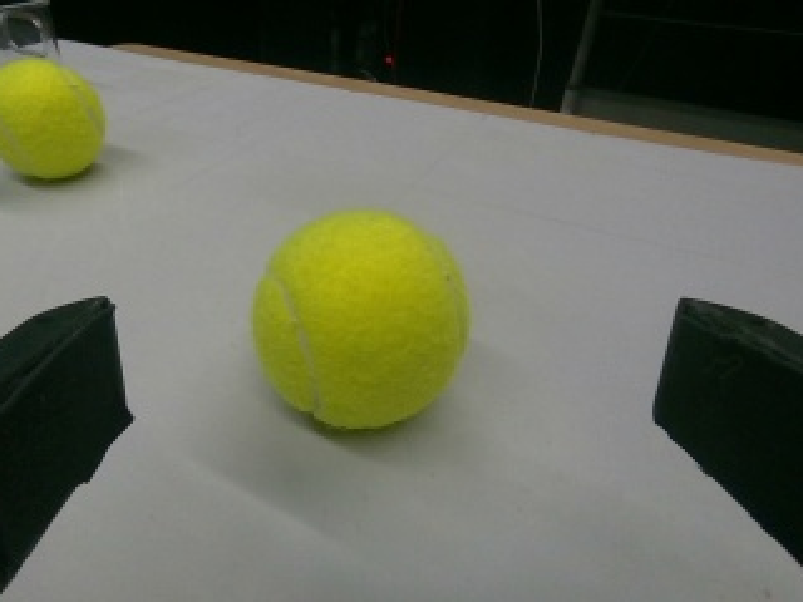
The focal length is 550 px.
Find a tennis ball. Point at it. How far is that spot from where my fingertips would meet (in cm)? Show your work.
Where the fingertips would meet: at (386, 332), depth: about 11.2 cm
Tennis ball: at (360, 314), depth: about 13.7 cm
Ahead = object depth - fingertip depth = 13.7 - 11.2 = 2.5 cm
Right of the fingertips: about -0.5 cm
Down from the fingertips: about -0.3 cm
Total distance = sqrt(ahead^2 + right^2 + down^2) = sqrt(2.5^2 + (-0.5)^2 + (-0.3)^2) = 2.6 cm
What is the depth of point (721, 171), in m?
0.34
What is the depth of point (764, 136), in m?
1.32
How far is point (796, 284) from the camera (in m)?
0.25
